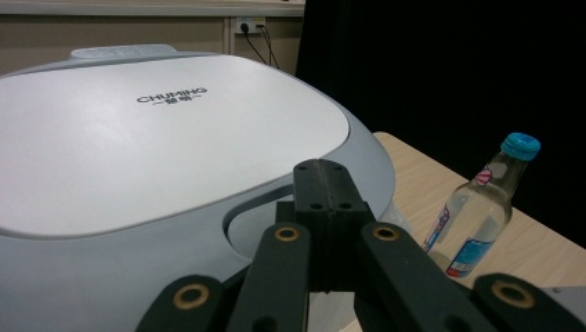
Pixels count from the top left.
(1) Tell me the distance from the viewpoint to the white lid marked CHUMING seen at (173, 139).
Solution: About 5 in
(2) Range to the spot at pixel (391, 141)?
Solution: About 27 in
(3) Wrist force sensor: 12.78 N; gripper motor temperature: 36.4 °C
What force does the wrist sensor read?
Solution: 12.78 N
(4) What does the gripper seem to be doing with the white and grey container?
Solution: reaching toward its front edge, perhaps to open it
(5) Would you say the spot at pixel (260, 35) or the spot at pixel (326, 226) is farther from the camera?
Solution: The spot at pixel (260, 35)
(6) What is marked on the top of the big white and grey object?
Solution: the word CHUMING, with Chinese characters below
(7) Find the difference in distance from the camera, the spot at pixel (259, 35) versus the spot at pixel (105, 74).
Solution: About 58 in
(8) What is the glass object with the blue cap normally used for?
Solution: holding a drink
